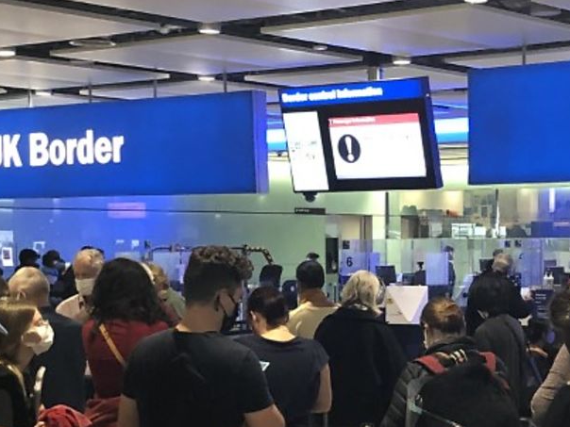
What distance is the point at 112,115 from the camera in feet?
36.5

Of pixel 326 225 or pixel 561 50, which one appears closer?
pixel 561 50

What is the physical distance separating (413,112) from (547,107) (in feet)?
3.72

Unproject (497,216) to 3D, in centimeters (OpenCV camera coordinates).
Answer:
(230, 3, 1404)

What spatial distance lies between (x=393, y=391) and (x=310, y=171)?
146 inches

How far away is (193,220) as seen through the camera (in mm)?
21607

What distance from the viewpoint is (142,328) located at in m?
5.45

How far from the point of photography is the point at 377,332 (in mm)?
6711

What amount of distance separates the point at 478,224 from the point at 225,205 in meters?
8.87

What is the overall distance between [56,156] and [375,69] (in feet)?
9.72

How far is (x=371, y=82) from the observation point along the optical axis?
32.6 feet

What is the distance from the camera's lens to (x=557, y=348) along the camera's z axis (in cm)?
743

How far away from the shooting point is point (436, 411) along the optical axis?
2.79 metres

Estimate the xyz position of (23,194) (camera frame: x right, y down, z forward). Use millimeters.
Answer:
(-2318, -157, 12058)

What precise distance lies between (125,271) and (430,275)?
6.32 m

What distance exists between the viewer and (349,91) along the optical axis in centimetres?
975

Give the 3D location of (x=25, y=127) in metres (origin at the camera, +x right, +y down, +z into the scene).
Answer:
(-2.27, -0.75, 11.95)

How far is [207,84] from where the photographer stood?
44.0 ft

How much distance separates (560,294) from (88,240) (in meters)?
14.3
